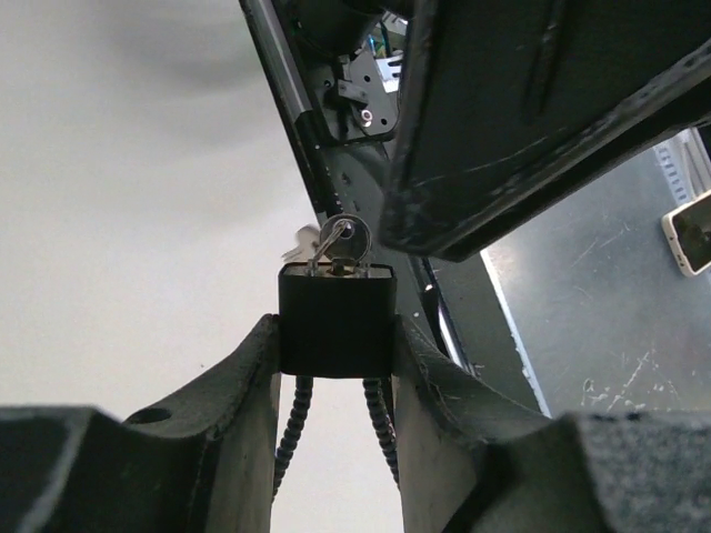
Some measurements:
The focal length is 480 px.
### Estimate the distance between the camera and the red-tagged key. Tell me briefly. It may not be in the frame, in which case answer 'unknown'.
unknown

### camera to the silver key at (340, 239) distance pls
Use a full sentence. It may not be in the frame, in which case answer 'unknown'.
The distance from the camera to the silver key at (340, 239) is 0.136 meters.

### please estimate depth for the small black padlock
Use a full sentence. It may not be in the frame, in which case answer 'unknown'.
In camera coordinates, the small black padlock has a depth of 0.133 meters.

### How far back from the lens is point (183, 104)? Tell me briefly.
Point (183, 104) appears at a camera distance of 0.343 meters.

